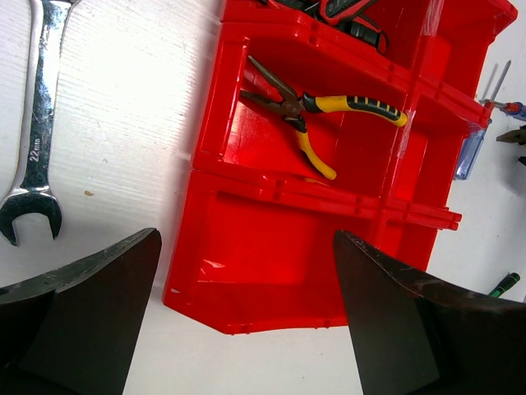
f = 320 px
the wrench at column 29, row 195 left-right relation to gripper: left
fingertip plane to the wrench at column 29, row 195: 7.2 centimetres
